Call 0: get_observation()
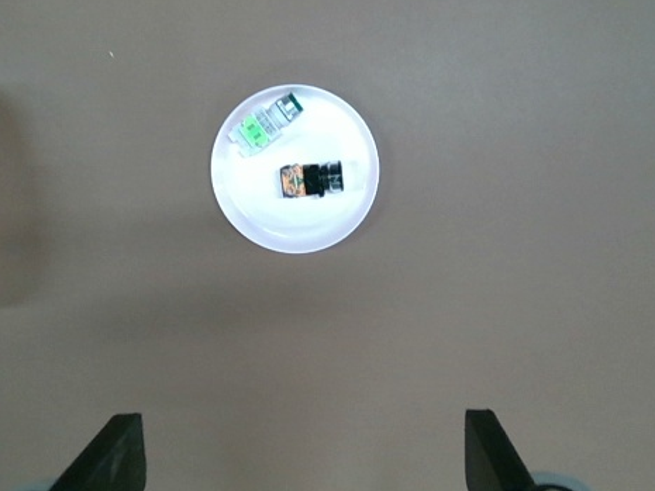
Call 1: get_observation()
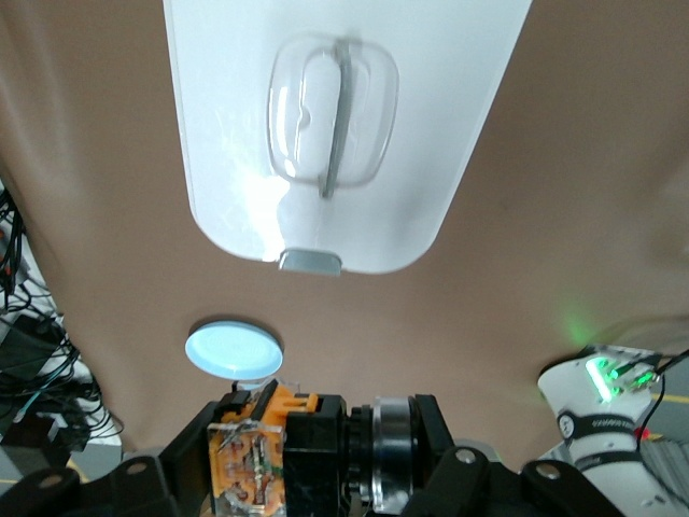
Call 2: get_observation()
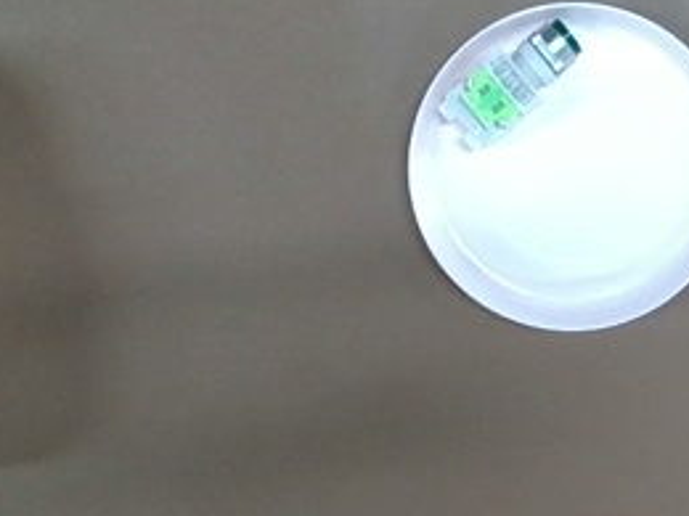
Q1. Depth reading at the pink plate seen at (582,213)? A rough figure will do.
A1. 582 millimetres

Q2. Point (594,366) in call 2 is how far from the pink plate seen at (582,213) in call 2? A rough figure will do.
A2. 93 millimetres

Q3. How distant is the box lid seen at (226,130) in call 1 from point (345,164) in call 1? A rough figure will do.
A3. 99 millimetres

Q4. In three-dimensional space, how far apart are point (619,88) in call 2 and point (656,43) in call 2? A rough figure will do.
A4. 32 millimetres

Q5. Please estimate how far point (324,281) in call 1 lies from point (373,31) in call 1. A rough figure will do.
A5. 450 millimetres

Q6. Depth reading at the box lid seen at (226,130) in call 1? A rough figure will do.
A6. 330 millimetres

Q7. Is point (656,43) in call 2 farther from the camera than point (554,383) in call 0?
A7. no

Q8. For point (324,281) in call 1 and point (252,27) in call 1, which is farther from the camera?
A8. point (324,281) in call 1

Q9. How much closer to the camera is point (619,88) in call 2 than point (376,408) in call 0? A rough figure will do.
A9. 99 millimetres

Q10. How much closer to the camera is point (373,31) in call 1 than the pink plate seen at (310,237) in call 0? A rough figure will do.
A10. 343 millimetres

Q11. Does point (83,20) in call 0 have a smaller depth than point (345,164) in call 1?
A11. no

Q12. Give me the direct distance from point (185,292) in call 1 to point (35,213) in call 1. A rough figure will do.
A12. 239 millimetres

